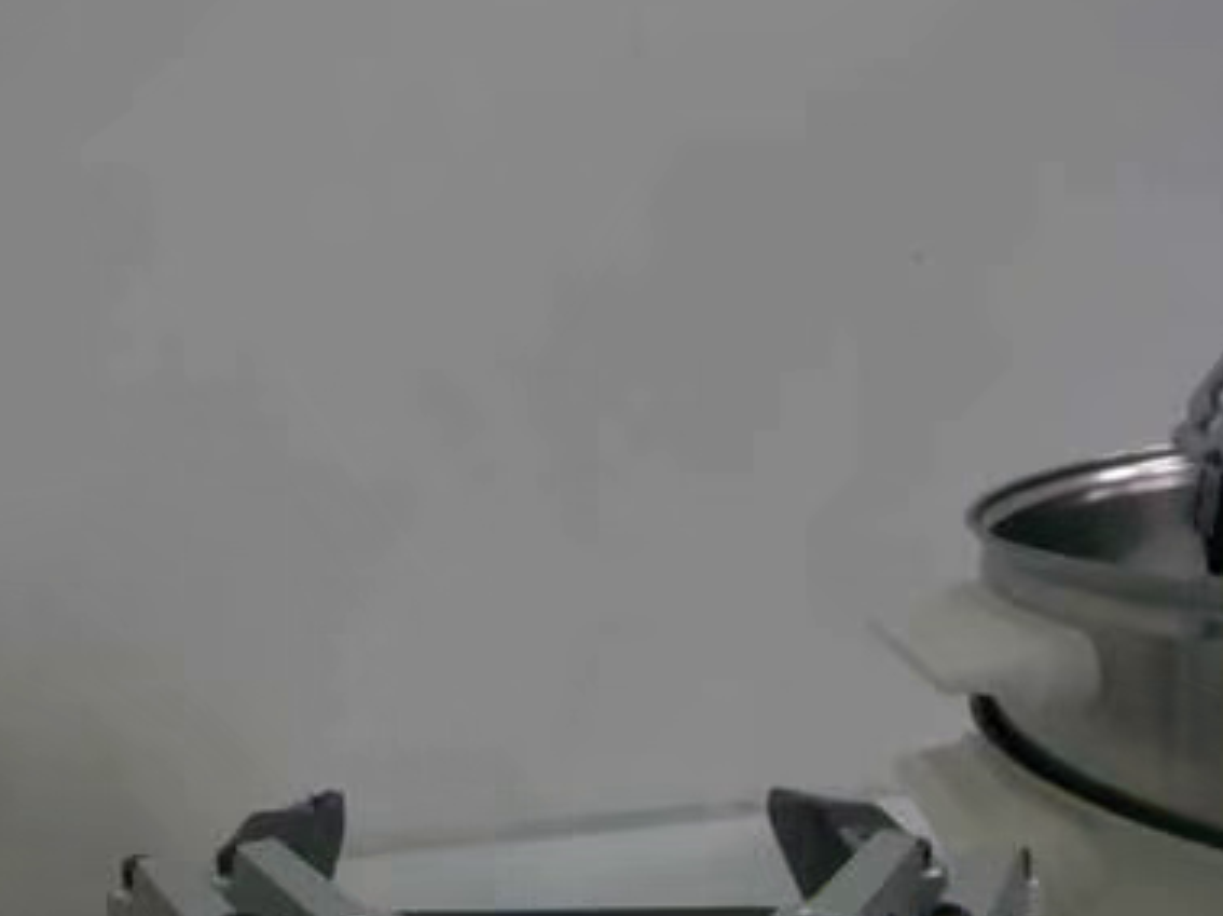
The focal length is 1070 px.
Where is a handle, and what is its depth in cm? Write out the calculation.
Position in the image: (981, 648)
Endpoints: (907, 613), (1092, 699)
Size in pixels = sqrt((1092 - 907)^2 + (699 - 613)^2) = 204 px
Physical size ≈ 6.5 cm
Distance from the camera = focal length * physical size / size in pixels = 1070 * 6.5 / 204 = 34.1 cm
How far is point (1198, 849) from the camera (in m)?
0.273
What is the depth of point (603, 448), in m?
0.641
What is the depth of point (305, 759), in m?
0.694
